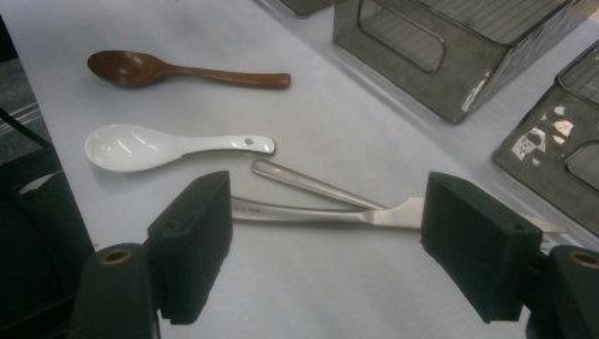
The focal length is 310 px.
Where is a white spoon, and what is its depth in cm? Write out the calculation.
Location: (126, 147)
Opposite edges: (85, 148), (274, 148)
Span in the image = 274 - 85 = 189 px
Real span: about 13.4 cm
Depth = focal length * real span / span in the image = 310 * 13.4 / 189 = 22.0 cm
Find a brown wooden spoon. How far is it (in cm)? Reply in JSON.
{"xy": [127, 68], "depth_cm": 26.9}
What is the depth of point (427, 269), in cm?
19.1
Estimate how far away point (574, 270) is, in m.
0.059
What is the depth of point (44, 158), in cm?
37.8
